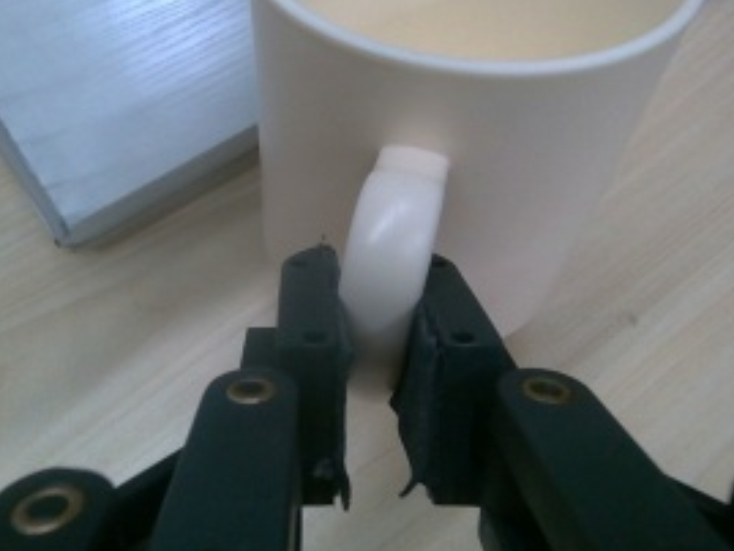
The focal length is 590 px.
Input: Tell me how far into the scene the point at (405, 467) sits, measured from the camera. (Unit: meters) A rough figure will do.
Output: 0.17 meters
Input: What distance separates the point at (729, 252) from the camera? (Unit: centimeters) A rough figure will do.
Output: 22 centimeters
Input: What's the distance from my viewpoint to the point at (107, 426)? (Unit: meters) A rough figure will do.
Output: 0.17 meters
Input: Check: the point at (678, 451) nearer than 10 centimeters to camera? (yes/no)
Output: no
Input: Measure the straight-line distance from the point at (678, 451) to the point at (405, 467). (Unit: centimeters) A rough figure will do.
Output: 8 centimeters
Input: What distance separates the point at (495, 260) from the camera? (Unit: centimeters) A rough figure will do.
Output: 13 centimeters
